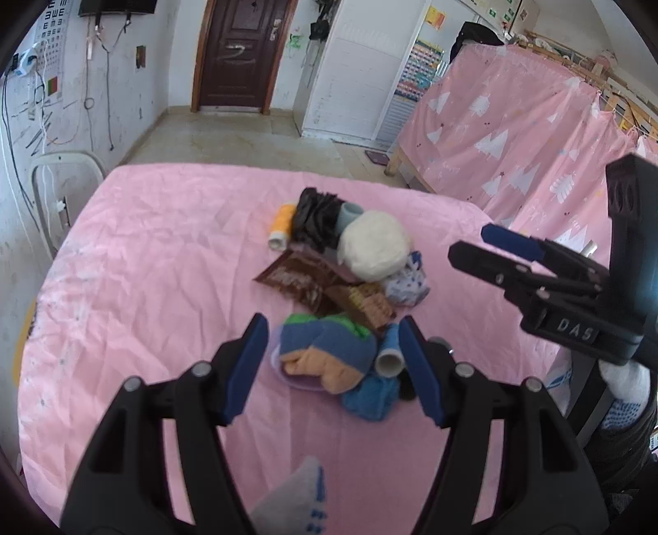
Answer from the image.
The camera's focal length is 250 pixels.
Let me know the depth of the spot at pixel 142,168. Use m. The depth of the spot at pixel 142,168 is 0.225 m.
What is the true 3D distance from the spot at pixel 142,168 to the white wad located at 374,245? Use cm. The actual distance between the spot at pixel 142,168 and the white wad located at 374,245 is close to 28.1 cm.
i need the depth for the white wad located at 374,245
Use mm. The distance from the camera to the white wad located at 374,245 is 172 mm.
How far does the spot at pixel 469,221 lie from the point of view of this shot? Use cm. The spot at pixel 469,221 is at a depth of 34.6 cm.
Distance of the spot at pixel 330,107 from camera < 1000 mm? No.
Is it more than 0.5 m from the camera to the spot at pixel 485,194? Yes.
